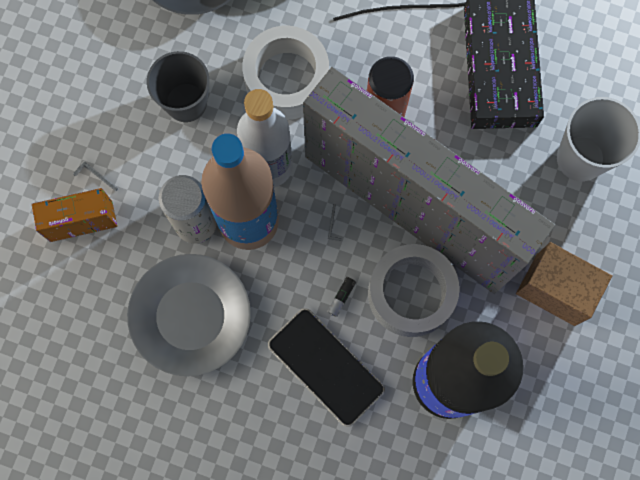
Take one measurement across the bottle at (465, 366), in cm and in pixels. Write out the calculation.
Actual size ≈ 8.5 cm
Edge pixels: (455, 327), (478, 412)
Size in pixels = √((478 - 455)² + (412 - 327)²) = 88 px
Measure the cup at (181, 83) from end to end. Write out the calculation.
Actual size ≈ 8.2 cm
Edge pixels: (157, 59), (205, 107)
Size in pixels = √((205 - 157)² + (107 - 59)²) = 68 px
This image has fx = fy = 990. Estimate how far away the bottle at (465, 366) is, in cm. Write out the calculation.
Depth = focal length · actual size / size in pixels = 990 · 8.5 / 88 = 95.6 cm
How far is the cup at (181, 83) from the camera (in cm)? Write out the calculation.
Depth = focal length · actual size / size in pixels = 990 · 8.2 / 68 = 119.4 cm
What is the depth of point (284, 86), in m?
1.282
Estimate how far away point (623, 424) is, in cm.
119.1
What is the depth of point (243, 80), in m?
1.284
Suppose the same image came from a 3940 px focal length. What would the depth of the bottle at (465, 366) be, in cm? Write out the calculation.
Depth = focal length · actual size / size in pixels = 3940 · 8.5 / 88 = 380.6 cm
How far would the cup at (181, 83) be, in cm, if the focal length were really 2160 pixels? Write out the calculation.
Depth = focal length · actual size / size in pixels = 2160 · 8.2 / 68 = 260.5 cm
